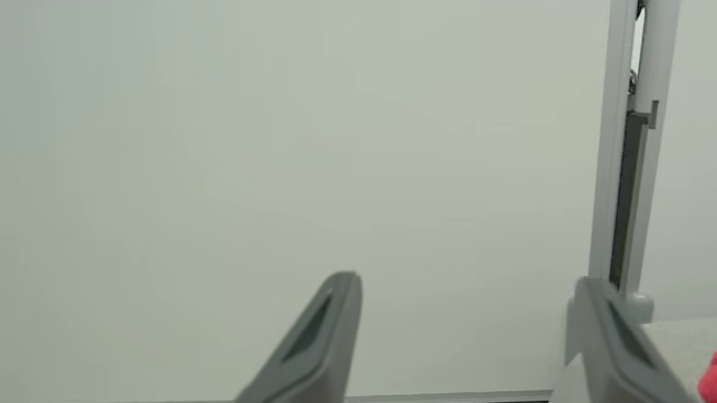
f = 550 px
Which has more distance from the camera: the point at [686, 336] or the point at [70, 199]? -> The point at [70, 199] is more distant.
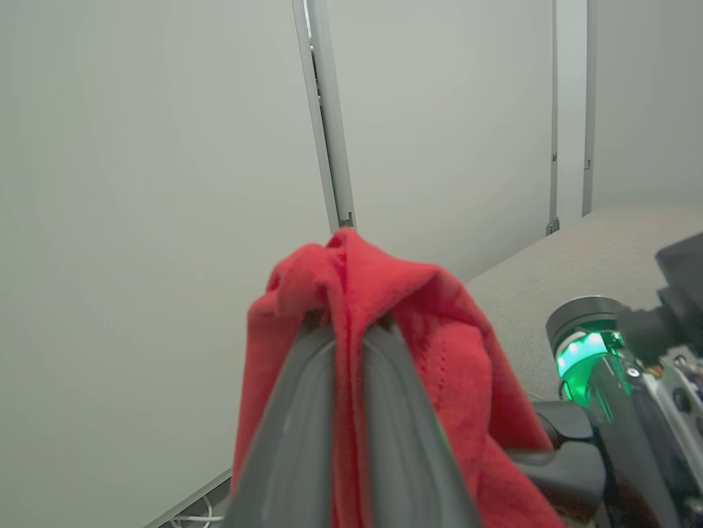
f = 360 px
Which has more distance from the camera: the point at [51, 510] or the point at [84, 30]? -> The point at [51, 510] is more distant.
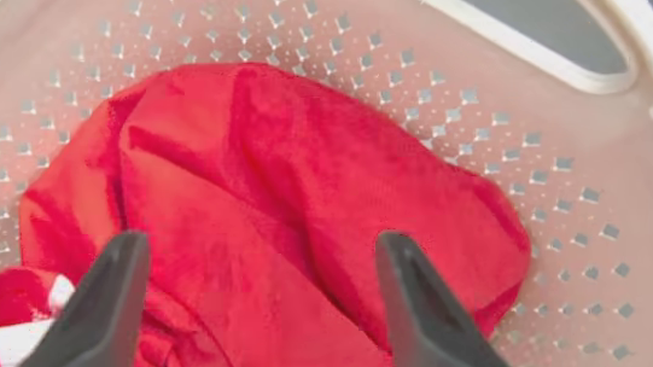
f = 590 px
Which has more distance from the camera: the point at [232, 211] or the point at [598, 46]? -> The point at [598, 46] is more distant.
